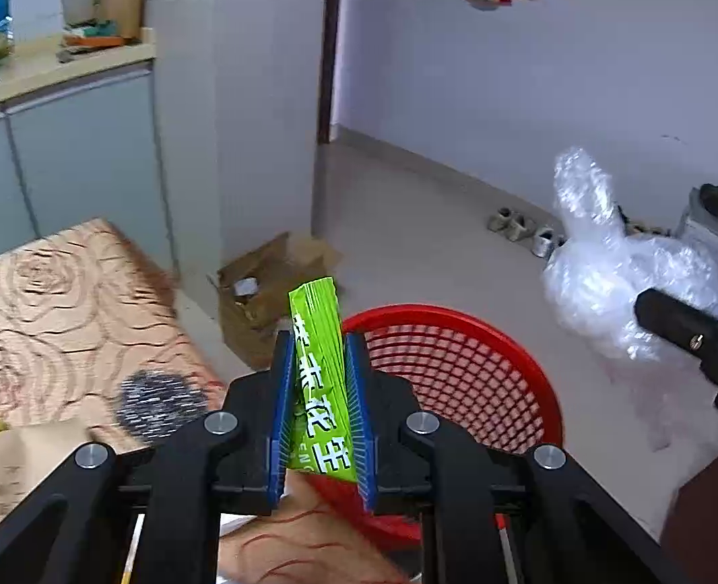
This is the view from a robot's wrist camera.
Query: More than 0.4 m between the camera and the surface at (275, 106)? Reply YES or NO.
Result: YES
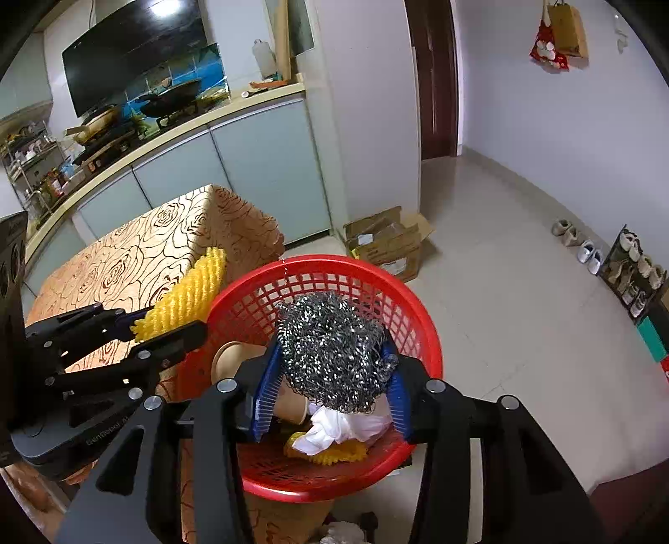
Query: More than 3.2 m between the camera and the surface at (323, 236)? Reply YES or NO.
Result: NO
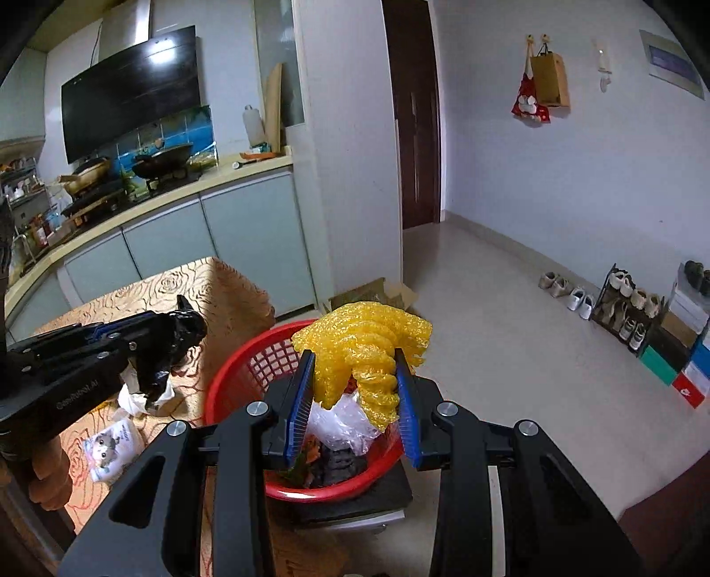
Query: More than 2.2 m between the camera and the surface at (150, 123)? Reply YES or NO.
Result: NO
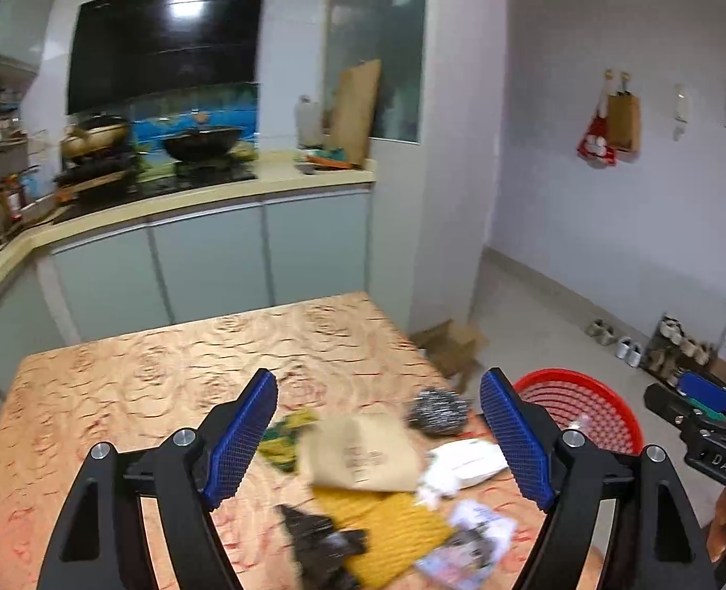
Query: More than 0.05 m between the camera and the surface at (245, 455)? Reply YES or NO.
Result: YES
